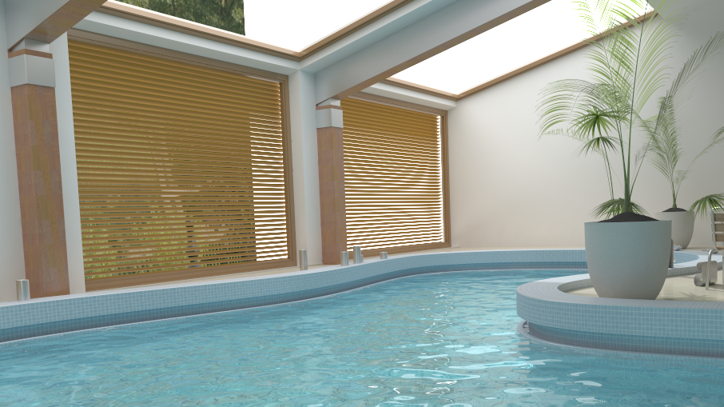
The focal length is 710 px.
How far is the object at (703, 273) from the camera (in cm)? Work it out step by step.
Edge pixels: (705, 261), (705, 286)
Actual span: about 23.0 cm
Span in the image = 286 - 261 = 25 px
Distance = focal length * actual span / span in the image = 710 * 23.0 / 25 = 653.2 cm
